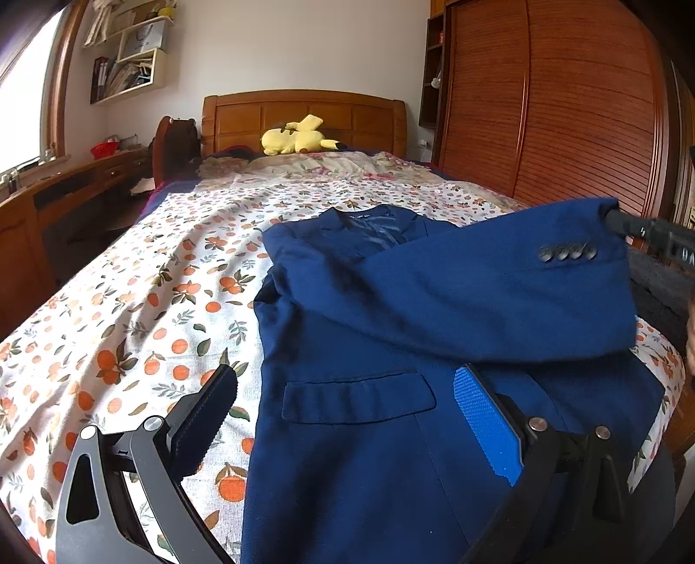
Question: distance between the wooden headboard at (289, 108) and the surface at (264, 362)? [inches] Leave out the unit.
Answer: 73.0

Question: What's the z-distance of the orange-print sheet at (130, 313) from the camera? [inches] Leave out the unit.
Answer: 10.4

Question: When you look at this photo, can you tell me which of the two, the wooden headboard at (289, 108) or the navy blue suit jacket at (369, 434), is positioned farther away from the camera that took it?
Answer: wooden headboard

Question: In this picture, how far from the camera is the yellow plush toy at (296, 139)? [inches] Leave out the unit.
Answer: 57.1

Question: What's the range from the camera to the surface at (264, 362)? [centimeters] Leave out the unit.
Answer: 24.4

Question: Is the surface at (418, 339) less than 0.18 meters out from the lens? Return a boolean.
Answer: False

